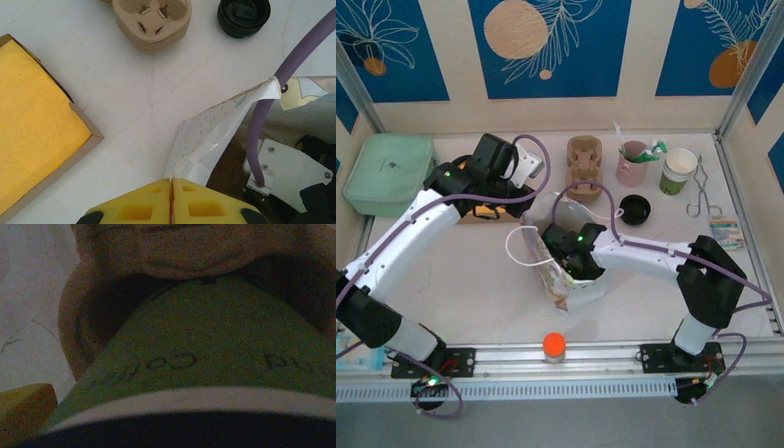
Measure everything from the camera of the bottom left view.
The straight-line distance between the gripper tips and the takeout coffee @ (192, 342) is 4.2 cm.
